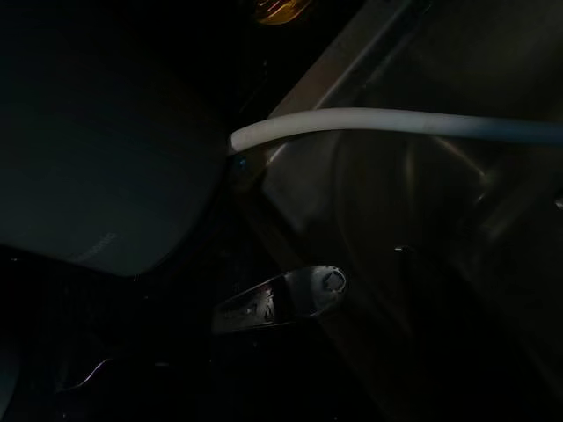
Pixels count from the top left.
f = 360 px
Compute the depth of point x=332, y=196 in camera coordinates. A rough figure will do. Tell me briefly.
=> About 210 millimeters.
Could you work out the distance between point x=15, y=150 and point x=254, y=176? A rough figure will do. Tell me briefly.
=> The distance is about 114 millimeters.
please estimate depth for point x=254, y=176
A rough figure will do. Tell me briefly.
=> I'd estimate 208 millimeters.
